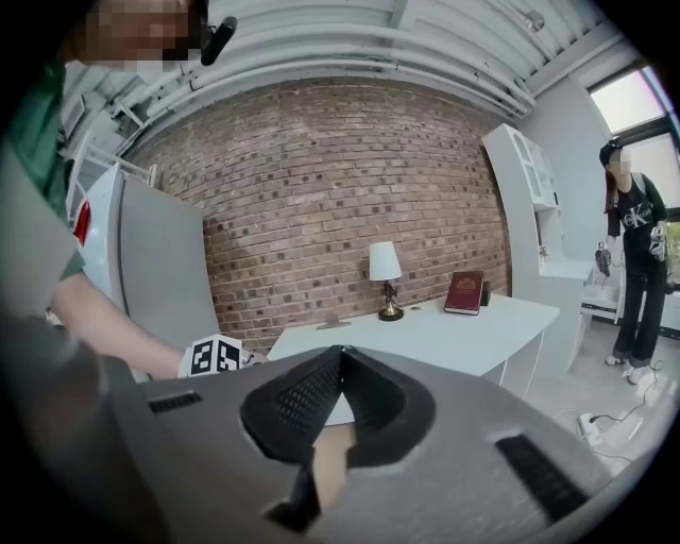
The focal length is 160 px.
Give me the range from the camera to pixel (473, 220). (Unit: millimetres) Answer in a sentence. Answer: In camera coordinates, pixel (473, 220) has a depth of 944 mm.
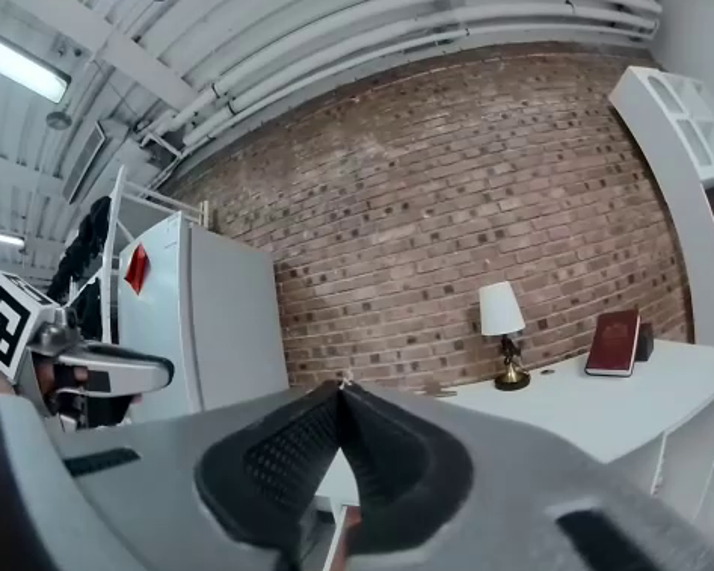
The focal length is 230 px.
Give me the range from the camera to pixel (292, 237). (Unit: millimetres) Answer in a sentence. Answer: In camera coordinates, pixel (292, 237) has a depth of 1177 mm.
